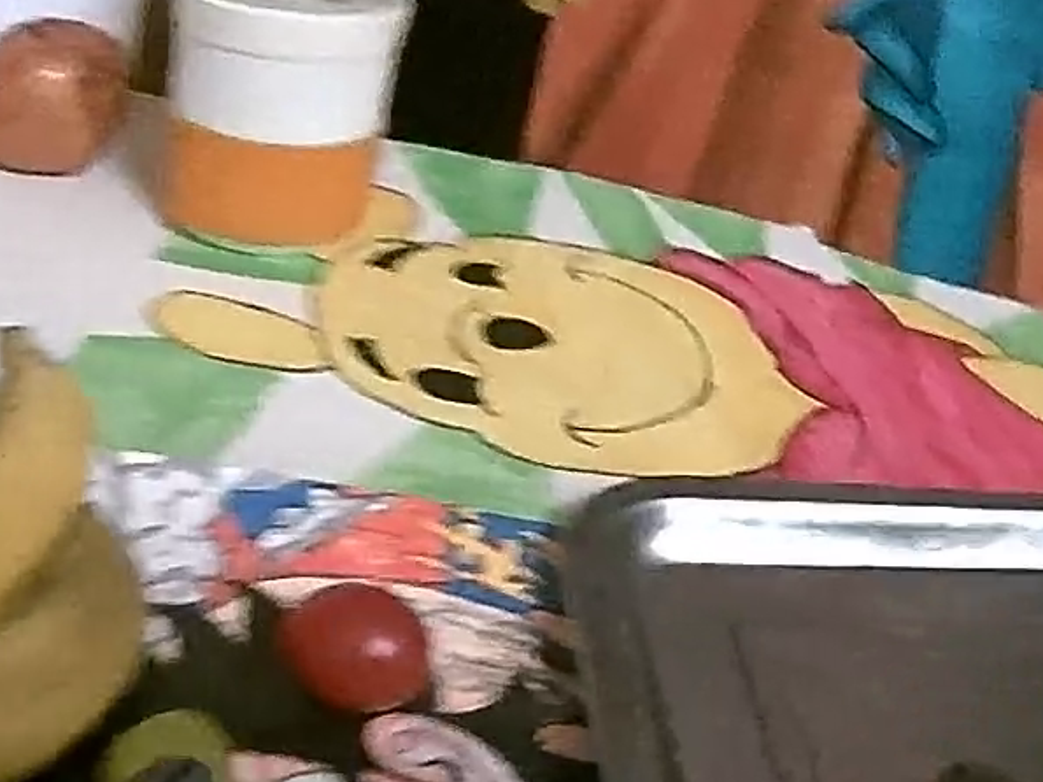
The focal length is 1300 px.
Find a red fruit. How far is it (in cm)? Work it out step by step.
Position in the image: (356, 644)
Opposite edges: (287, 667), (427, 634)
Size in pixels = sqrt((427 - 287)^2 + (667 - 634)^2) = 144 px
Physical size: about 3.1 cm
Depth = focal length * physical size / size in pixels = 1300 * 3.1 / 144 = 28.0 cm
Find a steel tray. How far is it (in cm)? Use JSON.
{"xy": [912, 554], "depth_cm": 36.0}
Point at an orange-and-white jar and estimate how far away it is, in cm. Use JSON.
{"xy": [281, 88], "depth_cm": 42.2}
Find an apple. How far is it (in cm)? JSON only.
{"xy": [42, 93], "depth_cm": 44.9}
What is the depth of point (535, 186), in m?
0.540
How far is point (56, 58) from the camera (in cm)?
45.0
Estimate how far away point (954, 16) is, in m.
0.723
